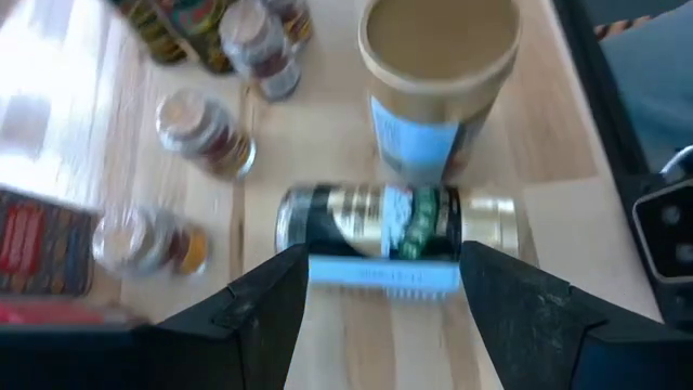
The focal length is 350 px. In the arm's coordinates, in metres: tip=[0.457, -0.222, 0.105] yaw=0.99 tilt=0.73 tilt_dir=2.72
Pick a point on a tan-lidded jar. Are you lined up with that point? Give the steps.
Tan-lidded jar: pixel (200, 134)
Where the gripper would land, going straight down: (389, 283)
Gap right in the picture ~ -0.103 m
Gap up in the picture ~ 0.084 m
Picture right, in the arm's axes = (cos(yaw), sin(yaw)) = (cos(0.99), sin(0.99)) = (0.549, 0.836)
Picture up, in the arm's axes = (-sin(yaw), cos(yaw)) = (-0.836, 0.549)
Move = gap right * picture right + gap up * picture up = -0.103 * (0.549, 0.836) + 0.084 * (-0.836, 0.549) = (-0.127, -0.040) m
New position = tip + move = (0.457, -0.222) + (-0.127, -0.040) = (0.330, -0.262) m
Distance to move = sqrt((-0.127)**2 + (-0.040)**2) = 0.133 m
Lined up (within 0.02 m)? 0.133 >= 0.02, so no
